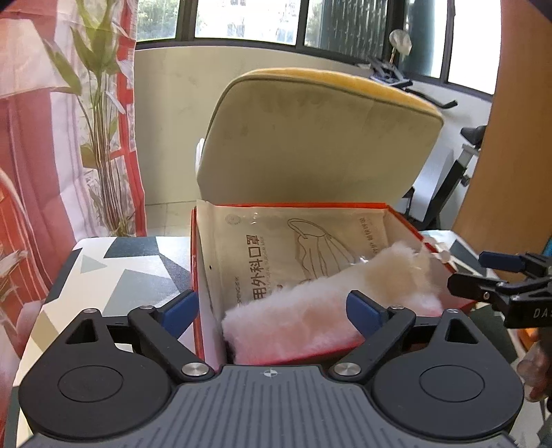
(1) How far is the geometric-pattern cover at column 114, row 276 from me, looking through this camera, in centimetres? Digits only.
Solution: 37.3
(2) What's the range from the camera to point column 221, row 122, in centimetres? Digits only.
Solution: 35.3
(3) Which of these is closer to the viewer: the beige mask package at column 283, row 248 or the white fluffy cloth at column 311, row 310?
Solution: white fluffy cloth
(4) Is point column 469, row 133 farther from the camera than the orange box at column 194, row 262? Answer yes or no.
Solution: Yes.
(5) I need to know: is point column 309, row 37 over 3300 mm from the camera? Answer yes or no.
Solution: No.
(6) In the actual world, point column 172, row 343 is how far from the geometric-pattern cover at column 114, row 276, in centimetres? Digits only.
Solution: 38.3
